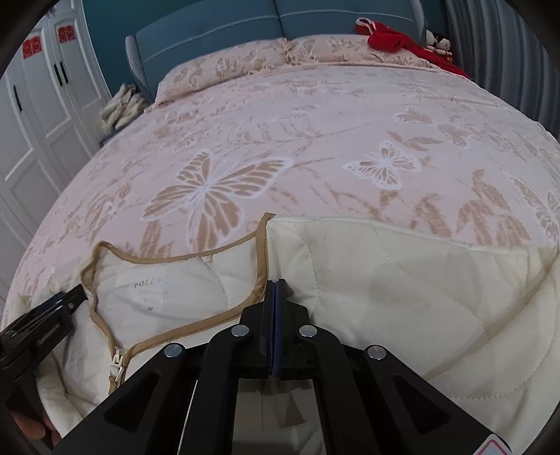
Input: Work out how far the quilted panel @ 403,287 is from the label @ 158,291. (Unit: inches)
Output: Close to 5.8 in.
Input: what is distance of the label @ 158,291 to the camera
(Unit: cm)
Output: Depth: 12.7 cm.
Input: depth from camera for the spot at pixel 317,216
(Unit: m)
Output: 0.140 m, roughly.
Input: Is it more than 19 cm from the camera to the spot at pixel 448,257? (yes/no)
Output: no
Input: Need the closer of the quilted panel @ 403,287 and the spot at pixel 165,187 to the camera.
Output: the quilted panel @ 403,287
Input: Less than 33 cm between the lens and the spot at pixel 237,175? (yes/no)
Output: yes
